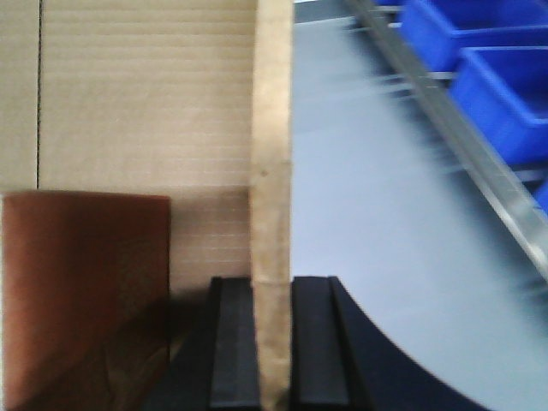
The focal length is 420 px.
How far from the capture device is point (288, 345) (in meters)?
0.076

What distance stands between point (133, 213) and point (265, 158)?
12.5 centimetres

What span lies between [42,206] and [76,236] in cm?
1.9

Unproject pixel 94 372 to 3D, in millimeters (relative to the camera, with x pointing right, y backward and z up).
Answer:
(-62, -148, -63)

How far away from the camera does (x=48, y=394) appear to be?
123 mm

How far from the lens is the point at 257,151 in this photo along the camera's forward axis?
0.230ft

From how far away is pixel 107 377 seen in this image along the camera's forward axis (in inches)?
6.19

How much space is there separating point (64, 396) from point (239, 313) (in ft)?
0.258

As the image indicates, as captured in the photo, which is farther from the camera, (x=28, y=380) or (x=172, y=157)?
(x=172, y=157)

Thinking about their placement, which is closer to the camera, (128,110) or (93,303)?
(93,303)

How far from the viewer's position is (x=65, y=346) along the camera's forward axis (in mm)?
127

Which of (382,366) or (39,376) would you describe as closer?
(382,366)

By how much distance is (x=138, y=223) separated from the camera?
186 millimetres

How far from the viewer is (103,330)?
15.0 centimetres

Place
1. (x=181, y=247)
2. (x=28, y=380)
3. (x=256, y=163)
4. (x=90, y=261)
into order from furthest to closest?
1. (x=181, y=247)
2. (x=90, y=261)
3. (x=28, y=380)
4. (x=256, y=163)

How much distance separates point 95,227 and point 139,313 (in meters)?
0.053

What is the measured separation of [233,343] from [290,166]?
0.125 feet

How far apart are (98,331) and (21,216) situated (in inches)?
2.13

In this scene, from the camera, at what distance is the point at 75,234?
0.134 meters

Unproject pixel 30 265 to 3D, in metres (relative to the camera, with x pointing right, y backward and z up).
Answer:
(-0.064, -0.113, -0.020)

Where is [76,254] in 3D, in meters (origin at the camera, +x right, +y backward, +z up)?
(-0.061, -0.133, -0.020)

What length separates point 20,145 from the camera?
26.9 centimetres

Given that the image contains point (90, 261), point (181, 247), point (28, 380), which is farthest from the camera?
point (181, 247)
